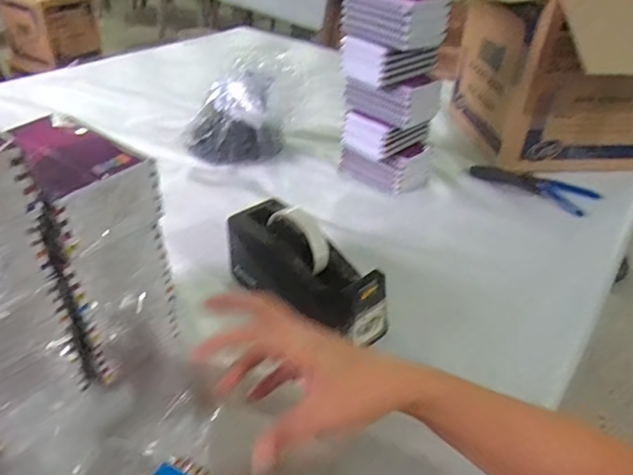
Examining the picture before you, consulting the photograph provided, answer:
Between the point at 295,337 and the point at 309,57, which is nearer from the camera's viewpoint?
the point at 295,337

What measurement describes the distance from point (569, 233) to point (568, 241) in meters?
0.013

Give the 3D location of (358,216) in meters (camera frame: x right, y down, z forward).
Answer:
(0.065, -0.033, 0.754)

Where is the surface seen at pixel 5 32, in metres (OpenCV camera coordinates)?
(-1.323, -0.872, 2.103)

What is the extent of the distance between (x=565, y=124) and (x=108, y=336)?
790 millimetres

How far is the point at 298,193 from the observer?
2.599 feet

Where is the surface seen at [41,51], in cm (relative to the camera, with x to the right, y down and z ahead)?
(-107.7, -72.9, 194.0)

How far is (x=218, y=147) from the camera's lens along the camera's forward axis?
0.828 metres

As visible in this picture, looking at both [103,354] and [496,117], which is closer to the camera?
[103,354]

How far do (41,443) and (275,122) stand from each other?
23.34 inches

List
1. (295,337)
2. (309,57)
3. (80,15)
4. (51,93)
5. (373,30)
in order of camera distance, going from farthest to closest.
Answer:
1. (80,15)
2. (309,57)
3. (51,93)
4. (373,30)
5. (295,337)

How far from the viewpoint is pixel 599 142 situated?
86.9 cm

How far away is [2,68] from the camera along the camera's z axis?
2.199m

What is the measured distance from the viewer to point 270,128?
0.829 metres

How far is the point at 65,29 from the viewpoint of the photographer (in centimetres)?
194.9

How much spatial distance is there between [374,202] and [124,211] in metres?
0.450

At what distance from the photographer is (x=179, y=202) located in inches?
30.47

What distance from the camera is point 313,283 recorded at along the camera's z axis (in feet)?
1.713

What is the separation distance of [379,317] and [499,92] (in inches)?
21.86

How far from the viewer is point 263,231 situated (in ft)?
1.846

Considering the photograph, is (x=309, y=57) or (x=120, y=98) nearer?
(x=120, y=98)

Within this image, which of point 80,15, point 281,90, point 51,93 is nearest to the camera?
point 281,90
